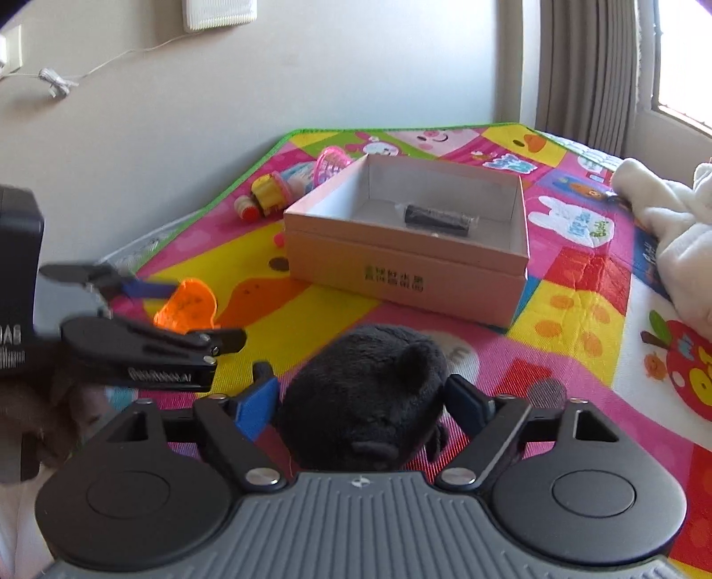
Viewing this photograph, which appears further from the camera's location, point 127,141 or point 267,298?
point 127,141

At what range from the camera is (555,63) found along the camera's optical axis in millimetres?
1233

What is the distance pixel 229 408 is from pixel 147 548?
0.060 meters

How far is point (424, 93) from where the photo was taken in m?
0.800

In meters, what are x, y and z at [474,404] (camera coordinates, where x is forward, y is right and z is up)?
(0.102, 0.037, -0.034)

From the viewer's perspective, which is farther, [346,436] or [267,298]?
[267,298]

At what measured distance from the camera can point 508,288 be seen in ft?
0.721

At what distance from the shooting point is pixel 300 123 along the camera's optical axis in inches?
24.15

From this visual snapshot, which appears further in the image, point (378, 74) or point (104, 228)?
point (378, 74)

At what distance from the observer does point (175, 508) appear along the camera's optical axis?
0.043 meters

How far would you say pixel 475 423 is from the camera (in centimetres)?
9.9

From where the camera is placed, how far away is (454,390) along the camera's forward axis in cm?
11.8

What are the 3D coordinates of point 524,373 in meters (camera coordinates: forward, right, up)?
(0.205, 0.111, -0.050)

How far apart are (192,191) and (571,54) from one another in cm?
189.4

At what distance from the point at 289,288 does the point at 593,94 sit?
189.5 cm

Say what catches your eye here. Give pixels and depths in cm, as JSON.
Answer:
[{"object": "dark cylinder", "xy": [438, 216], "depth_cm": 35.0}, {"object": "colourful play mat", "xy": [579, 286], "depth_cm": 26.7}, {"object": "open pink cardboard box", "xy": [445, 267], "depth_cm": 22.8}, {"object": "black plush toy", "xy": [370, 392], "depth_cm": 11.3}]

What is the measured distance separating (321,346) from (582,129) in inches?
74.27

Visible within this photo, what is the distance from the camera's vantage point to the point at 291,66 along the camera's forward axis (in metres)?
0.531
